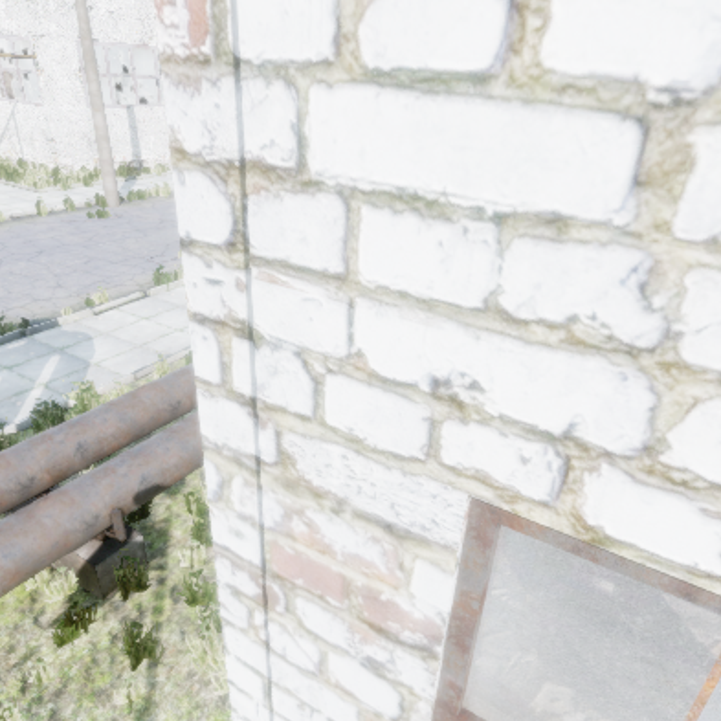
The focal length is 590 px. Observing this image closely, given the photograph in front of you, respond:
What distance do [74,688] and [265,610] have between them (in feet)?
12.7

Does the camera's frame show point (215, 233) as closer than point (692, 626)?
Yes

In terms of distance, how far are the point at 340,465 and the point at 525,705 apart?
11.8ft

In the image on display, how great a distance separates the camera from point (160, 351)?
1134 centimetres

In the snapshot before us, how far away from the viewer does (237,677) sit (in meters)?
2.88

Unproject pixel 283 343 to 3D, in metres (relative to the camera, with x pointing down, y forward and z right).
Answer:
(-0.05, 1.88, -0.24)

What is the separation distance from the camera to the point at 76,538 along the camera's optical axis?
18.0ft

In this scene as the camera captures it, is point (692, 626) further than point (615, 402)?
Yes

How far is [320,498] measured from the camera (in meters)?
2.05

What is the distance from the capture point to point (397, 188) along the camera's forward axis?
1.48 metres

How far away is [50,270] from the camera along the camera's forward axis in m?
15.4

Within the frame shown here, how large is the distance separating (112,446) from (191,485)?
1283mm

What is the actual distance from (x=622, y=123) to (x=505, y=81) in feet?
0.85

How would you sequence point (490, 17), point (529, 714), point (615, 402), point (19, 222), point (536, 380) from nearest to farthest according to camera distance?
point (490, 17)
point (615, 402)
point (536, 380)
point (529, 714)
point (19, 222)

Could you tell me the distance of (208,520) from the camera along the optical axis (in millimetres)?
6872

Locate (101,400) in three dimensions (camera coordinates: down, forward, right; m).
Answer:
(0.70, 9.68, -4.22)

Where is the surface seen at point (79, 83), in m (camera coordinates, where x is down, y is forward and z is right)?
(-11.42, 25.79, -11.68)

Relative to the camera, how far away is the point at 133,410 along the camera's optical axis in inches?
282

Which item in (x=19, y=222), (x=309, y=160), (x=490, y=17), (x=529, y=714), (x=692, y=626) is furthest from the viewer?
(x=19, y=222)

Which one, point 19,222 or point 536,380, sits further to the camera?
point 19,222

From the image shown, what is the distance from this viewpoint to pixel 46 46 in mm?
24536

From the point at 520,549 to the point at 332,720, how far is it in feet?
14.2

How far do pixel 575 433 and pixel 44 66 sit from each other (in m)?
29.5
